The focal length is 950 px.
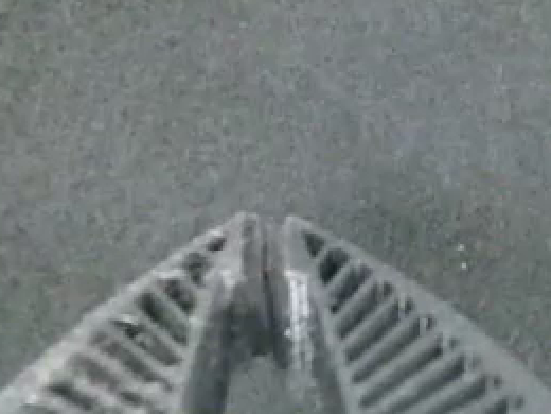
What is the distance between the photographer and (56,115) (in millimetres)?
170

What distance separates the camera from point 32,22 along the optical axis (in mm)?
174

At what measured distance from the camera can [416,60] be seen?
180 mm

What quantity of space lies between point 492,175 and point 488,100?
0.015m

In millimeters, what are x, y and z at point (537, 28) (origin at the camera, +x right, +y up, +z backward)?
(52, 35, -184)

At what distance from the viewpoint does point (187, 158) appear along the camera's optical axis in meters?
0.170

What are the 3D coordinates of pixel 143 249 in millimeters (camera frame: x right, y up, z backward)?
(-22, -7, -165)

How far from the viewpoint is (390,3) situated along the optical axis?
182mm

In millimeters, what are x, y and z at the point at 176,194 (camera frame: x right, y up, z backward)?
(-17, 2, -169)

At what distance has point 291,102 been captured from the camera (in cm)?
17.5

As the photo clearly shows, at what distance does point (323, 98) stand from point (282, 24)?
1.6cm

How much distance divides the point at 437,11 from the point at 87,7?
6.6 cm

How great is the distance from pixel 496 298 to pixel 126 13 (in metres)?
0.085

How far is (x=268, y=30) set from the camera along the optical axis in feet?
0.585

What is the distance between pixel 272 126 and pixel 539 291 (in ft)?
0.187

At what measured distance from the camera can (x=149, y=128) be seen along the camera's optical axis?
0.171m

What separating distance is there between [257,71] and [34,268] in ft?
0.168

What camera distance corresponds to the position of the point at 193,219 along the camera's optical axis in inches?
6.58
